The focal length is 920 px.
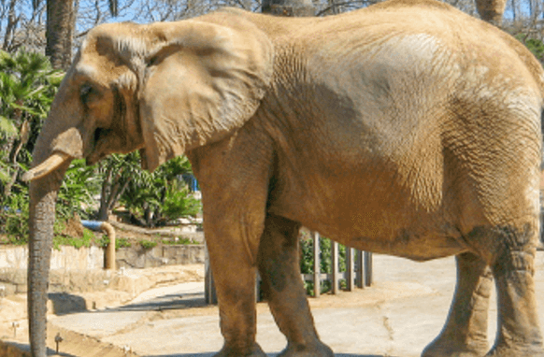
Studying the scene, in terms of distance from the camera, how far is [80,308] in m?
13.3

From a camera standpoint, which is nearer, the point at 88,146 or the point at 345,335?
the point at 88,146

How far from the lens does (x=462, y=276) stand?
693 centimetres

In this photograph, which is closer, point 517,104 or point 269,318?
point 517,104

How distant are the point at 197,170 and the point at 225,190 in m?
0.30

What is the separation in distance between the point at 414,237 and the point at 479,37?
1387 millimetres

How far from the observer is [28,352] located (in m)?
6.96

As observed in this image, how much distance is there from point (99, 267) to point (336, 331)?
1262 centimetres

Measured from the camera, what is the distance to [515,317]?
6.05 metres

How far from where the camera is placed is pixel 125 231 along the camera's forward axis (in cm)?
2395

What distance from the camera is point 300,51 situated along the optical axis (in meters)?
6.27

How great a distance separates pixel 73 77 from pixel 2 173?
1491cm

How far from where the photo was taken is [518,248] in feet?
19.7

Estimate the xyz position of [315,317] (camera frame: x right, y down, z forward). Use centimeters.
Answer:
(45, 144, 963)

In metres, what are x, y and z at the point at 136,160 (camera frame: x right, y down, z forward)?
(-3.72, -0.50, 25.00)

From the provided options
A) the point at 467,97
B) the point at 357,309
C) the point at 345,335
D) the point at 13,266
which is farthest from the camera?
the point at 13,266

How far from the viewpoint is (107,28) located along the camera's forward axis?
6.26 m

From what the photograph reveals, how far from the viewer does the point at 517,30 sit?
43258mm

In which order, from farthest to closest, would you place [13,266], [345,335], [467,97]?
1. [13,266]
2. [345,335]
3. [467,97]

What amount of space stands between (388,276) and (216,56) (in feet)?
28.8

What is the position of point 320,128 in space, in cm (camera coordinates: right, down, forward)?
(31, -33, 608)

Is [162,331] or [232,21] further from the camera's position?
[162,331]

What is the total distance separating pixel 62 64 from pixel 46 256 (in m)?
17.7
